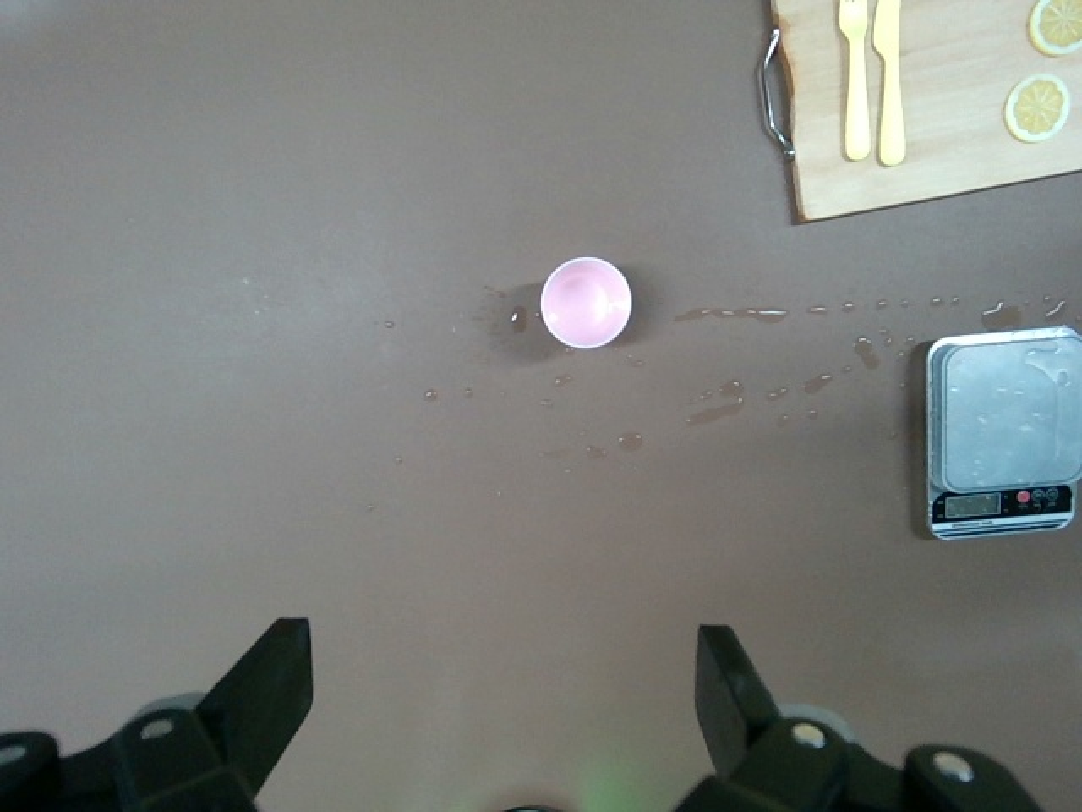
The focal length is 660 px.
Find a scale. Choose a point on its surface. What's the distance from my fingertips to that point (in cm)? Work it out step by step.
Where the fingertips would meet: at (505, 661), depth ≈ 16.4 cm
Scale: at (1005, 389), depth ≈ 61.4 cm
Ahead = object depth - fingertip depth = 61.4 - 16.4 = 45.0 cm
Right of the fingertips ≈ 44.4 cm
Down from the fingertips ≈ -8.4 cm
Distance = √(ahead² + right² + down²) = √(45.0² + 44.4² + (-8.4)²) = 63.8 cm
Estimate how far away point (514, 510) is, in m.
0.67
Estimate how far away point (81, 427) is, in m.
0.66
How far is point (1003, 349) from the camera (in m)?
0.61
